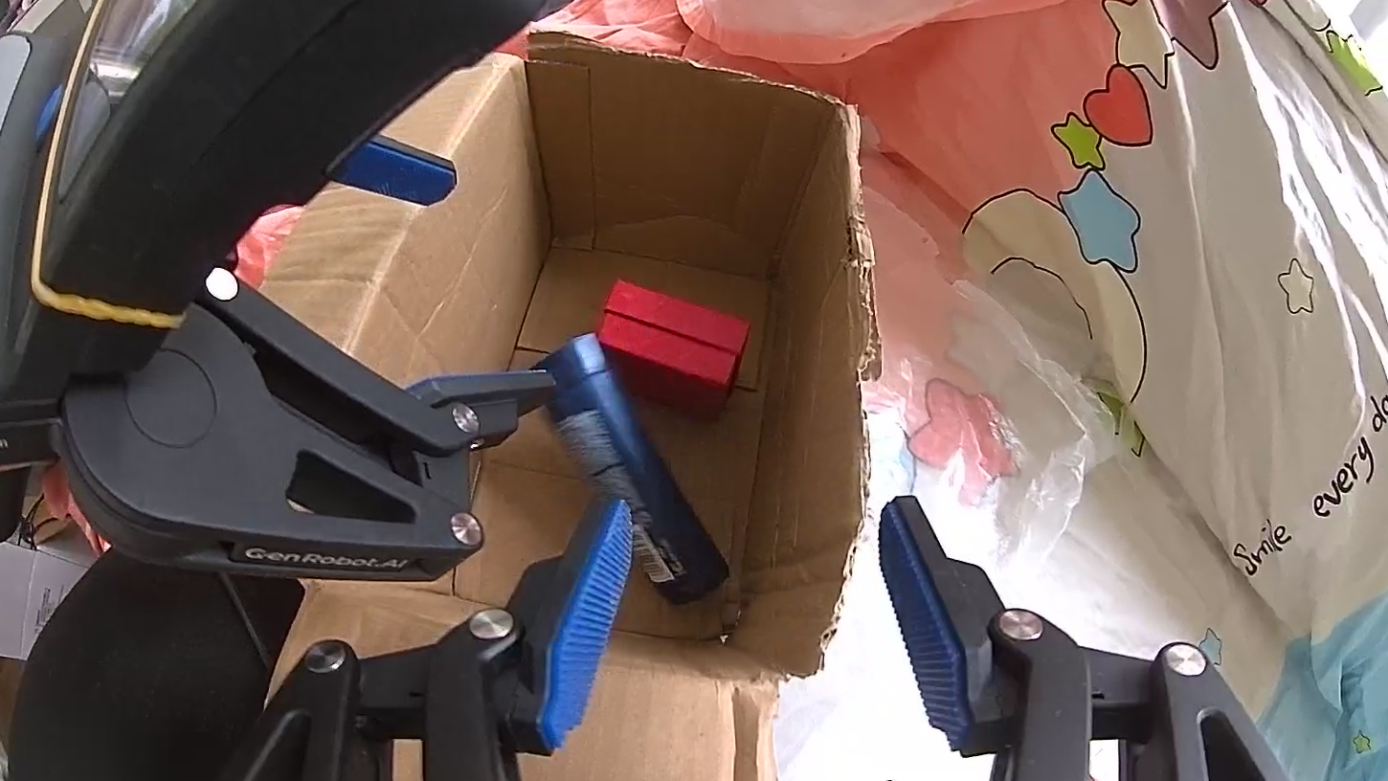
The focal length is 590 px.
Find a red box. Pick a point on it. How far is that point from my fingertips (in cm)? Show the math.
Where the fingertips would meet: pixel (756, 523), depth ≈ 12.9 cm
Red box: pixel (673, 352), depth ≈ 27.8 cm
Ahead = object depth - fingertip depth = 27.8 - 12.9 = 14.9 cm
Right of the fingertips ≈ -3.8 cm
Down from the fingertips ≈ -4.1 cm
Straight-line distance = √(ahead² + right² + down²) = √(14.9² + (-3.8)² + (-4.1)²) = 15.9 cm
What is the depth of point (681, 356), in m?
0.278
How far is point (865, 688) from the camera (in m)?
0.277
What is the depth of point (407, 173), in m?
0.155
